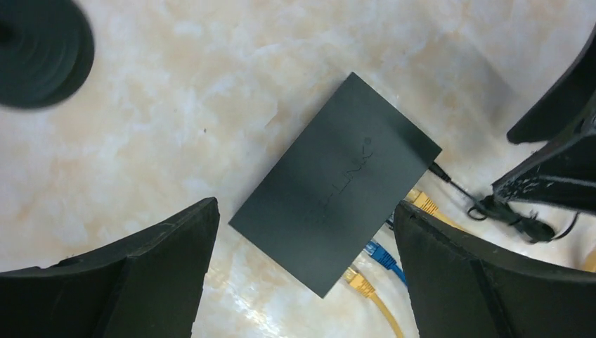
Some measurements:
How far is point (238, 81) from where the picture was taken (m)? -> Estimated at 0.265 m.
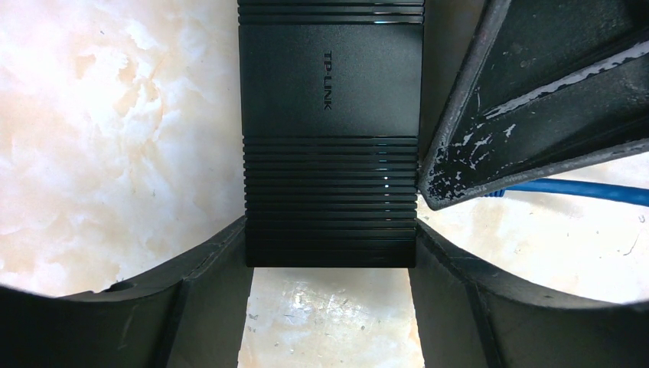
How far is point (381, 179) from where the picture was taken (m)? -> Estimated at 0.122 m.
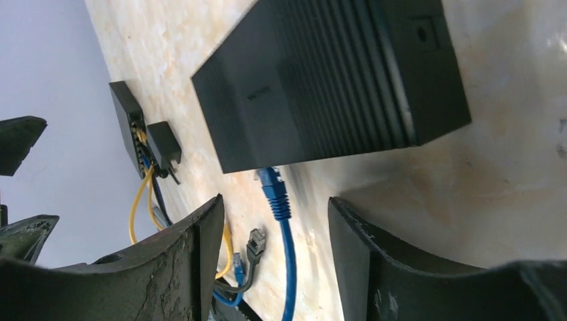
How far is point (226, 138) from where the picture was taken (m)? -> Estimated at 0.168 m.
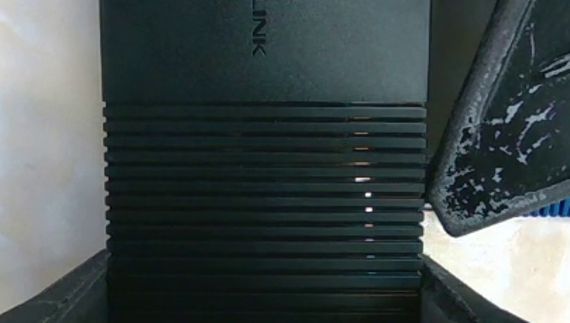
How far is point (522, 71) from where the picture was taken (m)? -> Estimated at 0.116 m.
